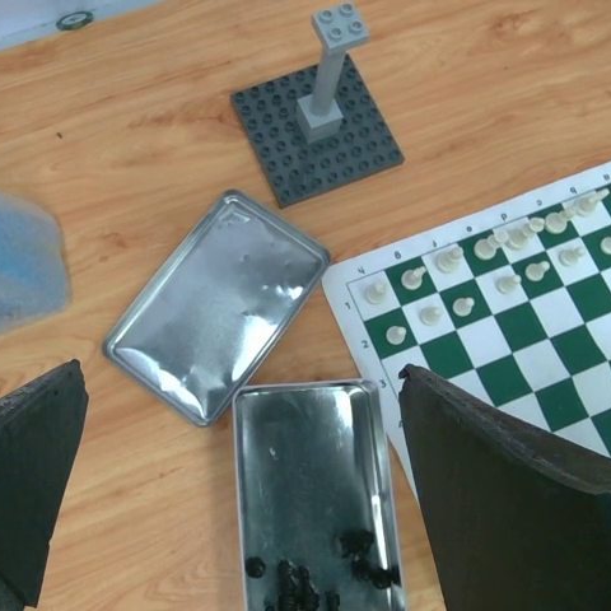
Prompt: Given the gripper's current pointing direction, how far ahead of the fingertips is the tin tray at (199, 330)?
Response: Approx. 21.2 centimetres.

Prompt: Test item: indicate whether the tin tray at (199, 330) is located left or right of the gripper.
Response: I'd say left.

